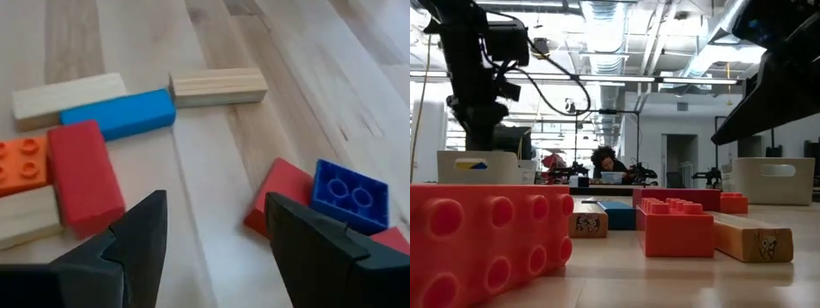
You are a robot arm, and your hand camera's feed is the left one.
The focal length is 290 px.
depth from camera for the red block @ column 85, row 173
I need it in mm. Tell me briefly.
Close to 154mm.
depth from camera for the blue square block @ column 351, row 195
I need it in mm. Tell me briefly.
Close to 187mm.
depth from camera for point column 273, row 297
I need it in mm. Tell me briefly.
Close to 168mm.
